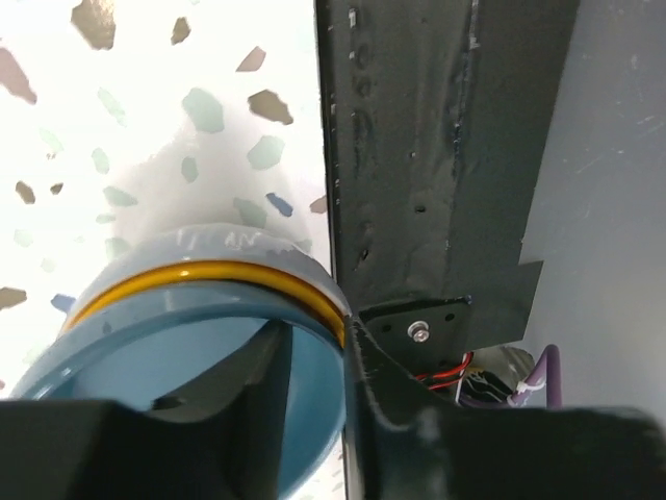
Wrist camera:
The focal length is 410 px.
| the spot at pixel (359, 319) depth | 24 cm. |
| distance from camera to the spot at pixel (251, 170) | 19 cm. |
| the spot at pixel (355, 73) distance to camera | 17 cm. |
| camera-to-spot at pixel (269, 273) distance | 14 cm. |
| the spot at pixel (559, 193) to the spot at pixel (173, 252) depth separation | 8 cm. |
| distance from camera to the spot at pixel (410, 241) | 22 cm. |
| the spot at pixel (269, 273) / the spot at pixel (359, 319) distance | 11 cm. |
